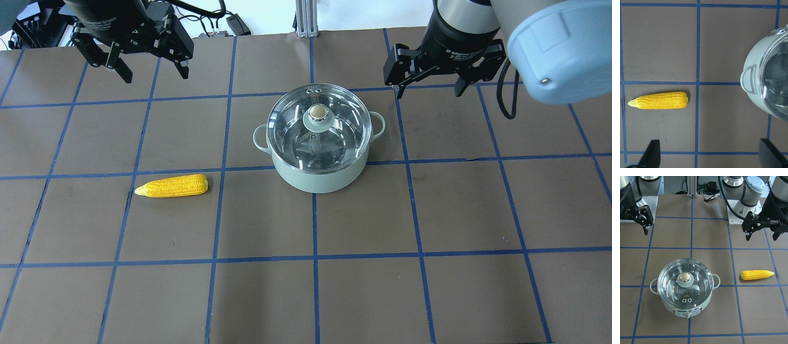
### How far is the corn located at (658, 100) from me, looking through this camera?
~0.474 metres.

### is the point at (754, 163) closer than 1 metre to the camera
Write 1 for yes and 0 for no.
1

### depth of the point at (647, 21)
~0.487 metres.

